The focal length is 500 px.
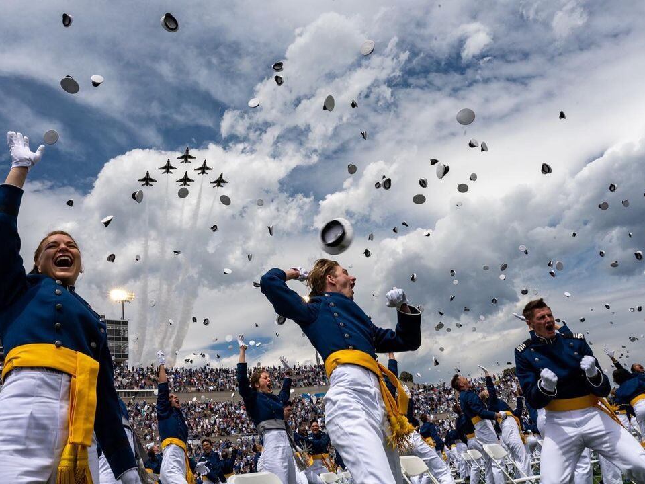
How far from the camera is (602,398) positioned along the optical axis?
5.87m

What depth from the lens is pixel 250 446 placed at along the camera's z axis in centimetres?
3841

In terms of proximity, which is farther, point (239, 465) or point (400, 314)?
point (239, 465)

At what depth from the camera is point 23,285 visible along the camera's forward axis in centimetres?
313

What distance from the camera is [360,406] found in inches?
156

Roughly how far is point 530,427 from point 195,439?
27657 mm

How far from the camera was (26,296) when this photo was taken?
10.2 feet

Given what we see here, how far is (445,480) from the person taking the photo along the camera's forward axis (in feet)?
31.7

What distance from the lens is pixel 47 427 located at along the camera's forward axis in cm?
266

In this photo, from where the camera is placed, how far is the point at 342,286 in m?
5.11

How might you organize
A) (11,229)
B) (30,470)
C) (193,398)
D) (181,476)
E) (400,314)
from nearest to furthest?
1. (30,470)
2. (11,229)
3. (400,314)
4. (181,476)
5. (193,398)

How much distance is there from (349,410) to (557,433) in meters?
3.03

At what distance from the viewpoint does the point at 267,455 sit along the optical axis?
974 cm

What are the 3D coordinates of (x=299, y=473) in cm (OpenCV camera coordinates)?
(-56, 572, 1232)

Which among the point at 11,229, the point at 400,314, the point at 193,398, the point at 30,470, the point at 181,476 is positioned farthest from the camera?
the point at 193,398

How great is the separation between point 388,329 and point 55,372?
3.14m

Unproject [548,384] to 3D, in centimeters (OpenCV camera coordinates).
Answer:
(243, 153, 546)

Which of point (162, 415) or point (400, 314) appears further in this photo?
point (162, 415)

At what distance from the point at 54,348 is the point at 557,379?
5237 mm

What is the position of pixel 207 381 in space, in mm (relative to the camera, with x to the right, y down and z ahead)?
(-12492, 15106, 53740)

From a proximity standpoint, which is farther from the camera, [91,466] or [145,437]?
[145,437]

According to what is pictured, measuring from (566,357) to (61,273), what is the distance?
5367mm

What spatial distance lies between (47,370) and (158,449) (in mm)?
27728
